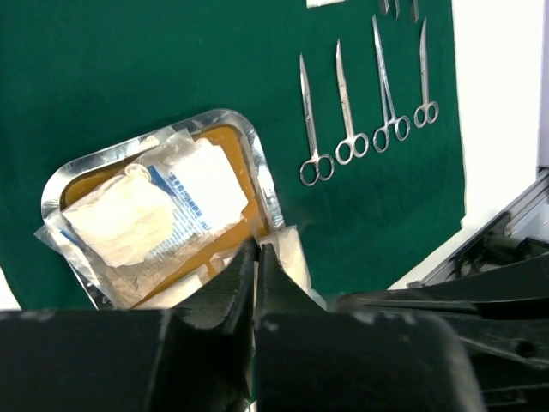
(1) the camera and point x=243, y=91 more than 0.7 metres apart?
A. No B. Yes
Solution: A.
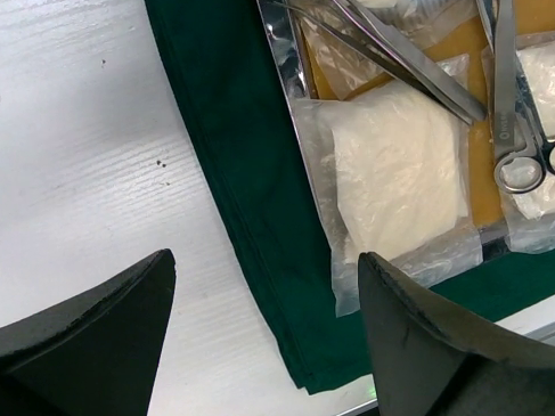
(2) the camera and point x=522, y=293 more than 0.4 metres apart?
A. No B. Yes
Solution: A.
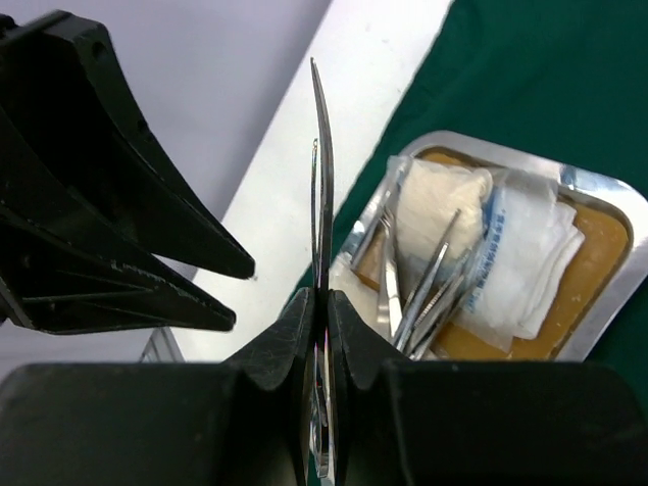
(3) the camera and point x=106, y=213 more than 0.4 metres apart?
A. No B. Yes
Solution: A.
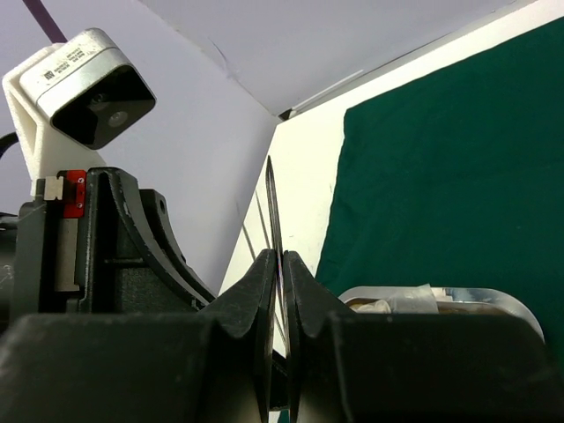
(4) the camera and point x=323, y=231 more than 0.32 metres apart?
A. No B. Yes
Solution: B.
